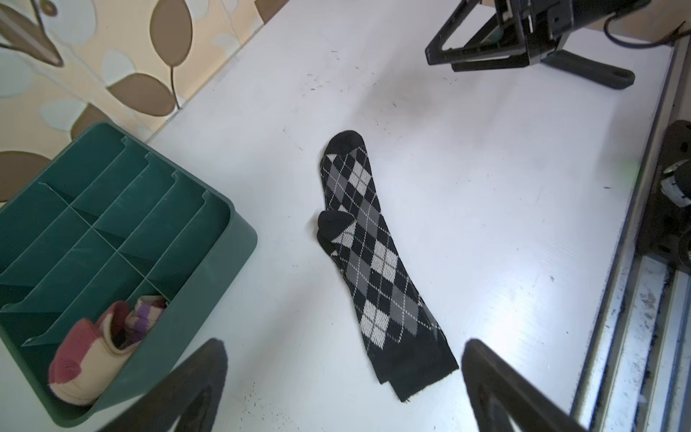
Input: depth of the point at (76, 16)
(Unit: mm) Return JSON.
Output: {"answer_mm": 341}
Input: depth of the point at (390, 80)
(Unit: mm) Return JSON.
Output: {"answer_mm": 428}
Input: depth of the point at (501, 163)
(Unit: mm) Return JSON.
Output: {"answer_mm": 342}
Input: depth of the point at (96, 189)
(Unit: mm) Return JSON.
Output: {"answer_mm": 344}
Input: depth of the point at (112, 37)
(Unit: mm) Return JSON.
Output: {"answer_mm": 379}
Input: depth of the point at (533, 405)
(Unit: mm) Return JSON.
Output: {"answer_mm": 62}
